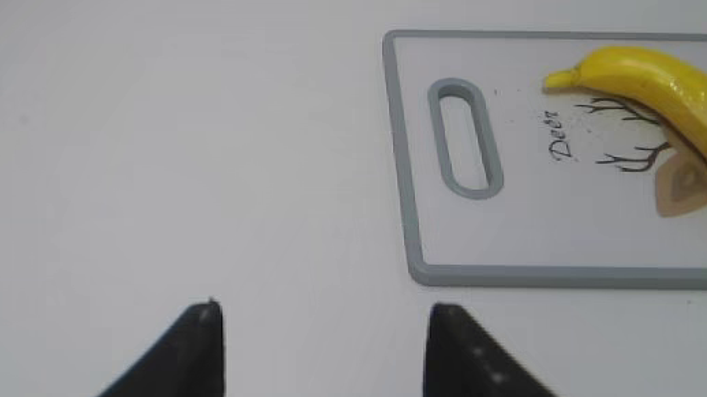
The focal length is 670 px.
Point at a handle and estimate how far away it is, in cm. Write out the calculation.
Location: (446, 87)
Edges: (438, 144), (492, 132)
Size in the image = sqrt((492 - 438)^2 + (144 - 132)^2) = 55 px
Real size: about 3.9 cm
Distance from the camera = focal length * real size / size in the image = 670 * 3.9 / 55 = 47.5 cm
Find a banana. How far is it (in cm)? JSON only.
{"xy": [650, 77], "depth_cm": 45.7}
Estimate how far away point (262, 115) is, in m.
0.478
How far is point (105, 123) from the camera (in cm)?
46.9
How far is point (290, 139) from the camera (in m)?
0.464
